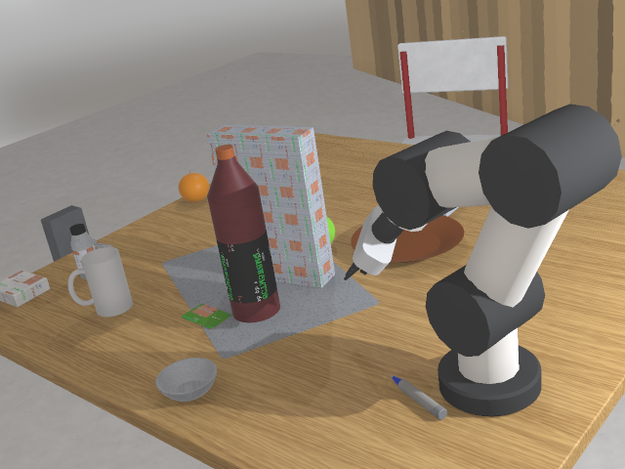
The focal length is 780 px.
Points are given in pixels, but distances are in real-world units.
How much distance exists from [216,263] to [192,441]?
56.0 cm

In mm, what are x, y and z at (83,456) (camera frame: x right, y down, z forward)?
(-703, 682, 2396)

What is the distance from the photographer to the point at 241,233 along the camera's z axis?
130.2cm

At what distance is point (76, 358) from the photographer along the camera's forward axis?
1.353 metres

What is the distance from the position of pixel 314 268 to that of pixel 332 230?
0.527 feet

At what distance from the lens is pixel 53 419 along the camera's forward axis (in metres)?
2.594

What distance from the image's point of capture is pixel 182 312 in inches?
56.98

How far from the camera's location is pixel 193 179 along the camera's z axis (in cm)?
190.9

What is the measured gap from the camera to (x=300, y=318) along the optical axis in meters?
1.366

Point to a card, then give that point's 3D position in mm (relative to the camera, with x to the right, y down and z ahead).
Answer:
(206, 316), at (-192, 148, 1418)

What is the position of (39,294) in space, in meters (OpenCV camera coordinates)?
(-0.558, 0.123, 1.597)

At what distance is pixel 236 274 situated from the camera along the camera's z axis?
1337 mm

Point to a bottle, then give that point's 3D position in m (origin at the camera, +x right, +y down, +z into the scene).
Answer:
(242, 240), at (-0.117, 0.011, 1.308)

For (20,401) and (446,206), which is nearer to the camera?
(446,206)

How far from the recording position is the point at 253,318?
4.497 ft

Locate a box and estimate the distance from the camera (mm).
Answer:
[22,287], 1578 mm

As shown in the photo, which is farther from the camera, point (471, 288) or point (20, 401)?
point (20, 401)

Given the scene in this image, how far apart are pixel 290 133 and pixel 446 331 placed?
48.3cm

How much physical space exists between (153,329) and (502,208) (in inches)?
29.28
